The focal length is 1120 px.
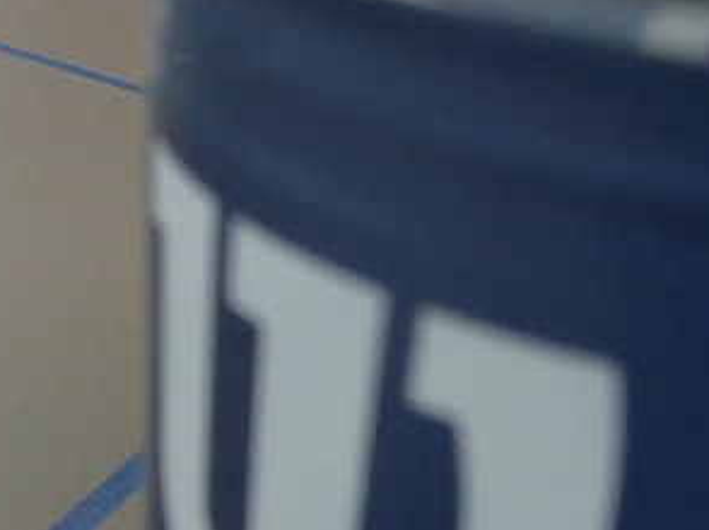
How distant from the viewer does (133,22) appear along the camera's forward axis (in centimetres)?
74.5

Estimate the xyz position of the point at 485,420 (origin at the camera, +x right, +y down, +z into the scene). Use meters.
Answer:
(0.016, 0.019, 0.136)

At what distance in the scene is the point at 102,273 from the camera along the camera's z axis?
17.48 inches

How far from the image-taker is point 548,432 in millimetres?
134

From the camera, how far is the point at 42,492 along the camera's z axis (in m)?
0.323

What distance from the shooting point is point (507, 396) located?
0.136 m

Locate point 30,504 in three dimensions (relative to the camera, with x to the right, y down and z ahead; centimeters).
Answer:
(-9.4, 7.0, 31.9)

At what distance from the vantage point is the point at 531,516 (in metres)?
0.133

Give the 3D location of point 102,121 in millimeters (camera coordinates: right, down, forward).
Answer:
(-131, -74, 585)

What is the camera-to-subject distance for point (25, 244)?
0.458 m

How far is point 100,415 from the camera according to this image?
0.361 meters

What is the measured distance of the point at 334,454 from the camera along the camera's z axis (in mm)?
146
